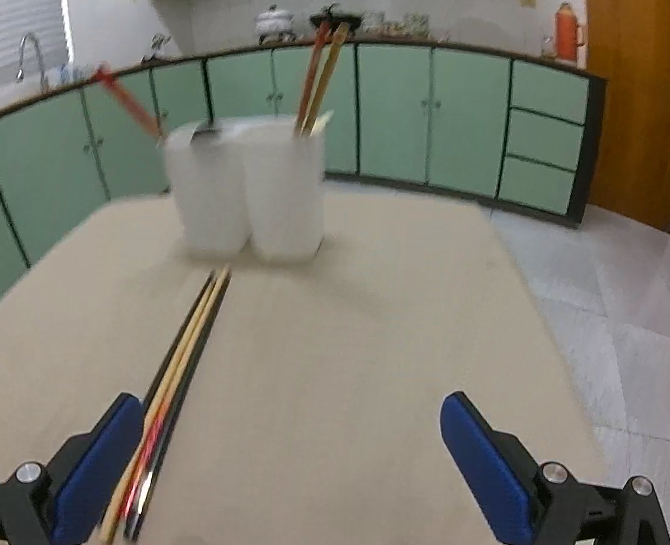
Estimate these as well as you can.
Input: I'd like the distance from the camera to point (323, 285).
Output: 12 inches
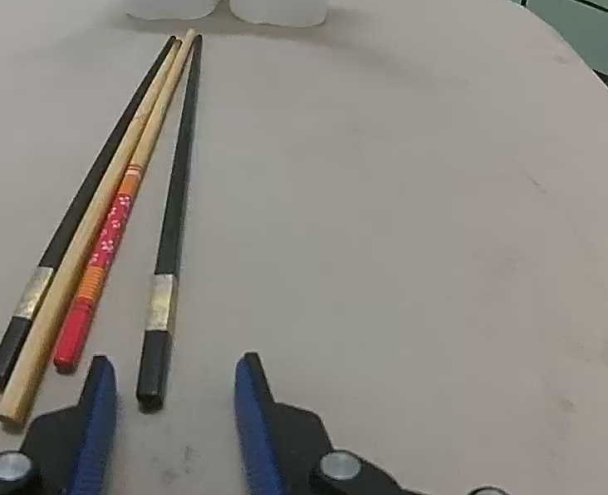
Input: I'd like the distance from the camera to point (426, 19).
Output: 13 inches
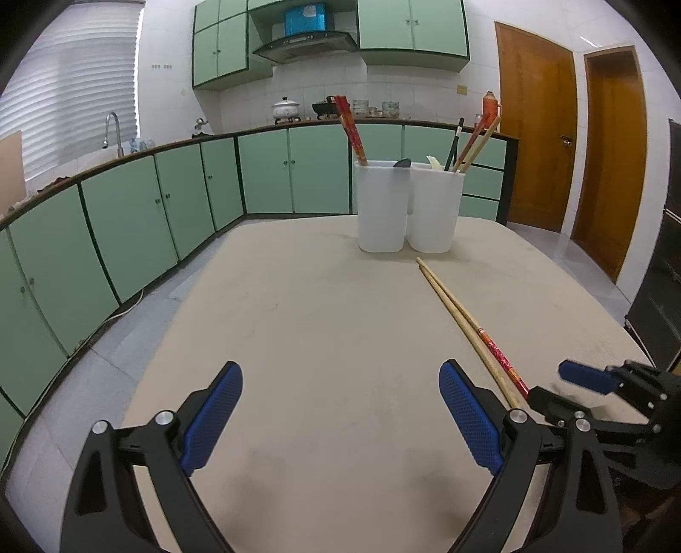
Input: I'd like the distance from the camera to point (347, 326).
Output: 9 inches
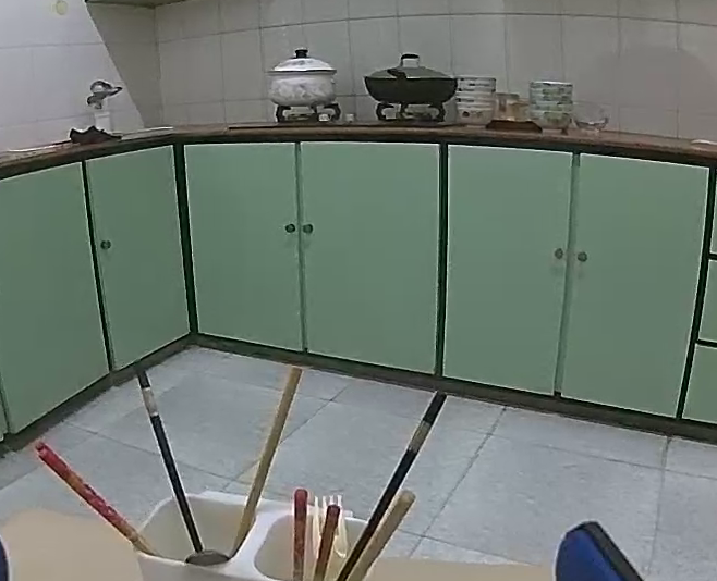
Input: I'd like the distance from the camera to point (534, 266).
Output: 70 inches
